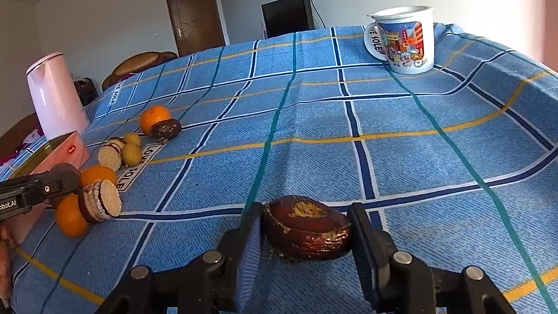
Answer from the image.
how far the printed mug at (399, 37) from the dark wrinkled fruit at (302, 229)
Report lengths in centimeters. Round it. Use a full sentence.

Going straight from the printed mug at (399, 37) to the dark wrinkled fruit at (302, 229) covers 32 centimeters.

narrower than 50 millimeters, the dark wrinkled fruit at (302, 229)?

yes

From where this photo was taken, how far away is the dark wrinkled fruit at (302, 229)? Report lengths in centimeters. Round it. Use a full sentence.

Measured from the camera, the dark wrinkled fruit at (302, 229) is 10 centimeters away.

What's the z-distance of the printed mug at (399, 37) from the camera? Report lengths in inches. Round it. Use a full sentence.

In this image, the depth of the printed mug at (399, 37) is roughly 12 inches.

